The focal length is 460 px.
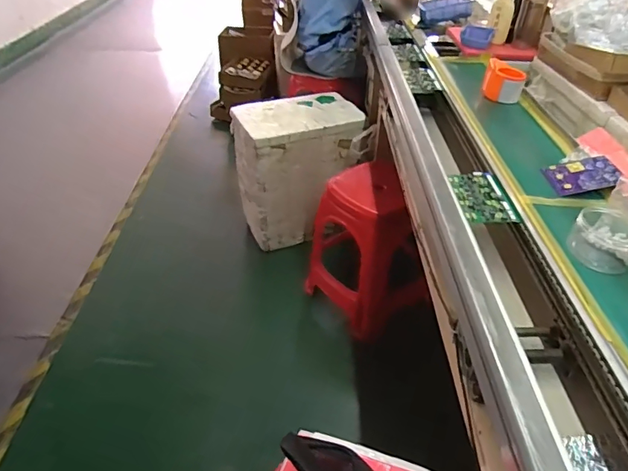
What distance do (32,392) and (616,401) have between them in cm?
148.3

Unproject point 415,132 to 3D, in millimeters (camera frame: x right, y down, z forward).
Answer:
(234, -236, 1028)

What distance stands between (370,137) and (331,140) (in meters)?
0.142

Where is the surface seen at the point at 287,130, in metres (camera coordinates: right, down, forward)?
(-0.088, -0.356, 1.554)

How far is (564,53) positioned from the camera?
1170 mm

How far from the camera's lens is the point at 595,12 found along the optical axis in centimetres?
114.3

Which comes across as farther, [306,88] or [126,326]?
[306,88]

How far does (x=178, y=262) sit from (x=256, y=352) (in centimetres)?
51.1

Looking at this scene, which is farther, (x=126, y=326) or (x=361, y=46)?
(x=361, y=46)

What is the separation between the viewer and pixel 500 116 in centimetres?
118.5

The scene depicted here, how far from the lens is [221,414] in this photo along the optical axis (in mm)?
1315

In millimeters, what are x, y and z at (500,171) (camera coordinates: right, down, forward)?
(375, -129, 895)

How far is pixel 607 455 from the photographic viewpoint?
21.61 inches

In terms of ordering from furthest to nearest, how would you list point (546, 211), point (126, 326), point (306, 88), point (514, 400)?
point (306, 88) → point (126, 326) → point (546, 211) → point (514, 400)

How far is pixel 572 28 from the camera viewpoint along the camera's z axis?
1149 mm

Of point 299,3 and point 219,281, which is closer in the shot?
point 219,281

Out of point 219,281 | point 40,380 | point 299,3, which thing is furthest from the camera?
point 299,3

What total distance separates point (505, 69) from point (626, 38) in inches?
11.43

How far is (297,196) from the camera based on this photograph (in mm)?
1716

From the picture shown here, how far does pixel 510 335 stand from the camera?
0.563m

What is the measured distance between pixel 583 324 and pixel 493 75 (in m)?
0.776

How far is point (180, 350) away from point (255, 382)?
367 millimetres

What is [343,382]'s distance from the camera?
1.383 m
